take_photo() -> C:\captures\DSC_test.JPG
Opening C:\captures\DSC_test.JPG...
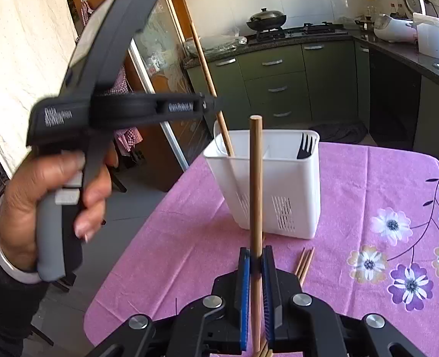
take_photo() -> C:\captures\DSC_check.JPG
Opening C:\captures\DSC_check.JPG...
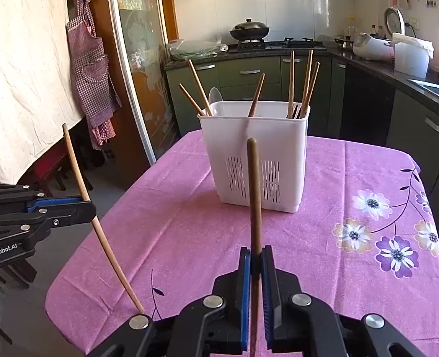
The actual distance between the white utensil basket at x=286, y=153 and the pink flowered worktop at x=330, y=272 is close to 6 inches.
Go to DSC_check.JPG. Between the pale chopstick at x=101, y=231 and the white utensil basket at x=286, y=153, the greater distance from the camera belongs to the white utensil basket.
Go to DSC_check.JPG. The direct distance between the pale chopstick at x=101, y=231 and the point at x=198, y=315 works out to 6 inches.
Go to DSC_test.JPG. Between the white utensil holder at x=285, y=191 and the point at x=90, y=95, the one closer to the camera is the point at x=90, y=95.
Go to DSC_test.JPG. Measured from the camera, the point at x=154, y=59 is 53 inches away.
